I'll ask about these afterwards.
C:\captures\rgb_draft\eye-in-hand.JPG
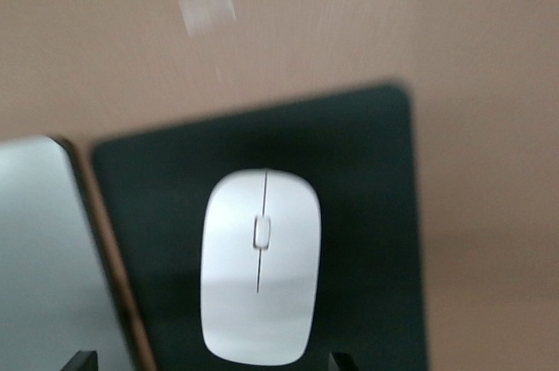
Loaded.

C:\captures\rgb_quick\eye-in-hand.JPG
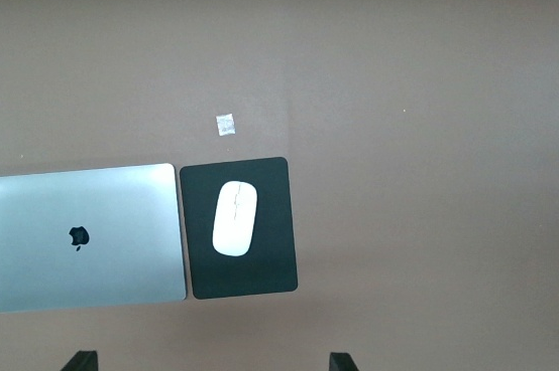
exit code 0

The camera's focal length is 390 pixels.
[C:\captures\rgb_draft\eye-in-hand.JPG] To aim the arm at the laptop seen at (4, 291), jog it 5 inches to the left and 1 inch up.
